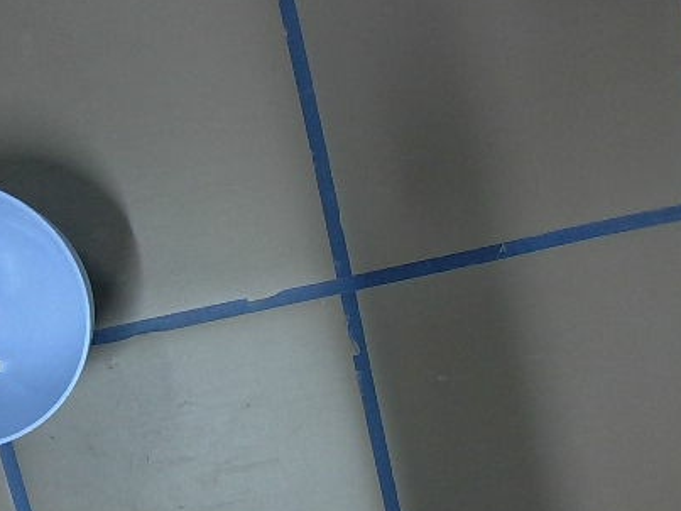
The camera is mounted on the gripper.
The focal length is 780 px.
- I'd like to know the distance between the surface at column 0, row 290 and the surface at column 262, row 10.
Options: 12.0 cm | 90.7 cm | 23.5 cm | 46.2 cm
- 23.5 cm
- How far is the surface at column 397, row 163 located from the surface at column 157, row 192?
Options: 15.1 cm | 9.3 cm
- 15.1 cm
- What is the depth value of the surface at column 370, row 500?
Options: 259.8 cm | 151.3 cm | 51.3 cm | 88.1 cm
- 51.3 cm
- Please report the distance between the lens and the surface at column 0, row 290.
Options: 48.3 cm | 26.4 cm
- 48.3 cm
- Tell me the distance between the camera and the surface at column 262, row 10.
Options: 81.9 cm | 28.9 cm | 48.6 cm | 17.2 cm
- 48.6 cm
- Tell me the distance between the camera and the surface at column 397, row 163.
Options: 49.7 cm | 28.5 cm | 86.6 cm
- 49.7 cm
